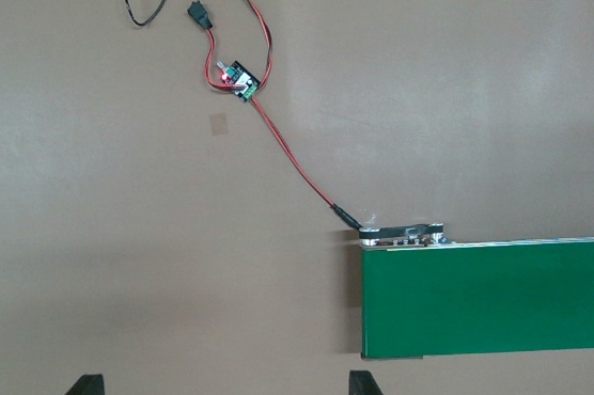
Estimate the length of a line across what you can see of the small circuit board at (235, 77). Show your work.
Real size ≈ 6.7 cm
Opposite edges: (218, 62), (254, 94)
Size in the image = √((254 - 218)² + (94 - 62)²) = 48 px
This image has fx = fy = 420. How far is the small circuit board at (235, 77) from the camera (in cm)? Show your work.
Depth = focal length × real size / size in the image = 420 × 6.7 / 48 = 58.6 cm
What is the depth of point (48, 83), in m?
0.579
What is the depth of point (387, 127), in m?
0.587
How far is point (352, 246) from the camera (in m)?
0.609
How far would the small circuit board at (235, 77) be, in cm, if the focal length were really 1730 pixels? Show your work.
Depth = focal length × real size / size in the image = 1730 × 6.7 / 48 = 241.5 cm
